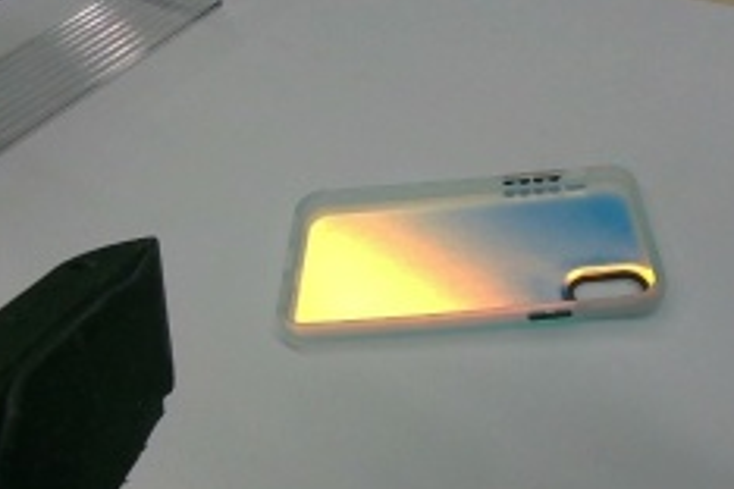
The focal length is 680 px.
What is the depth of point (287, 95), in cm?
37.2
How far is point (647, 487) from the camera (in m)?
0.207
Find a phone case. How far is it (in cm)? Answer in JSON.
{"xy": [503, 249], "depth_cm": 27.9}
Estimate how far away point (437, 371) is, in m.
0.245
